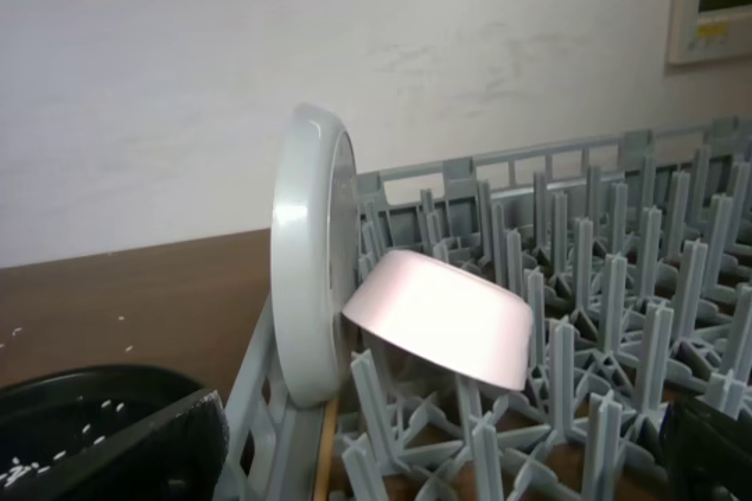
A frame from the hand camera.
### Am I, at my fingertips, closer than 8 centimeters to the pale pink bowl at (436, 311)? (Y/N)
N

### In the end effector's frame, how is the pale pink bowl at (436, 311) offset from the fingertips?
0.1 centimeters to the left; 5.6 centimeters down; 12.9 centimeters forward

